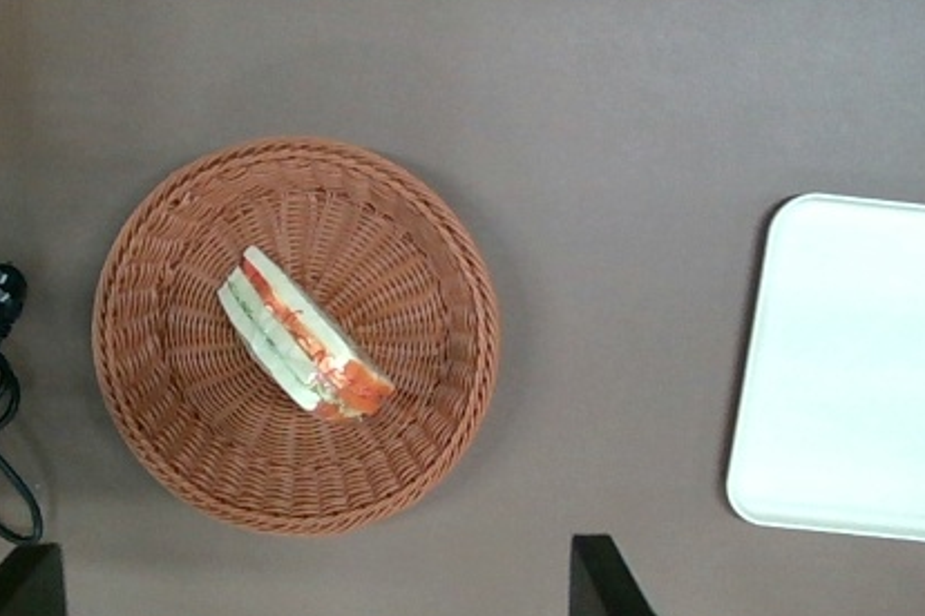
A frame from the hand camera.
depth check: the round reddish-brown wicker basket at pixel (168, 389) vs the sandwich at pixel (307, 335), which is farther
The round reddish-brown wicker basket
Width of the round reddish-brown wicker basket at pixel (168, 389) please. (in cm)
Roughly 29.2 centimeters
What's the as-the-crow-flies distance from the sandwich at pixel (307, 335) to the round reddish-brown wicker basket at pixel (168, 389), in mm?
Roughly 160 millimeters
